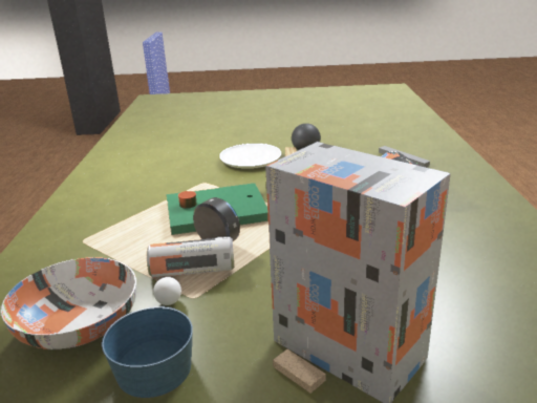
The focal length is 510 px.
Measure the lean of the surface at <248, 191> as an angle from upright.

89°

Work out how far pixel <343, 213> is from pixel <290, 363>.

9 in

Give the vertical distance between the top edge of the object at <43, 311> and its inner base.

2 in

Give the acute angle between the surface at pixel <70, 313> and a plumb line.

90°

